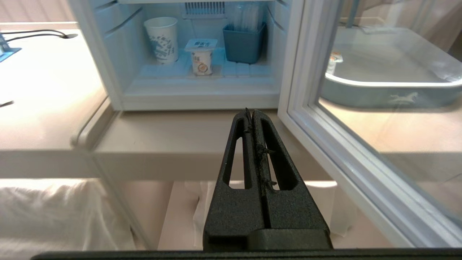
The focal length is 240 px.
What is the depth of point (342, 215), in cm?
72.4
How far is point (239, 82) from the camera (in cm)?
48.9
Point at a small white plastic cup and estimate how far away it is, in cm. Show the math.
Position in the image: (161, 25)
Edge pixels: (160, 17), (161, 62)
Span in pixels = √((161 - 160)² + (62 - 17)²) = 45 px
True span ≈ 10.0 cm
Depth = focal length × true span / span in pixels = 240 × 10.0 / 45 = 53.3 cm
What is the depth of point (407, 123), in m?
0.472
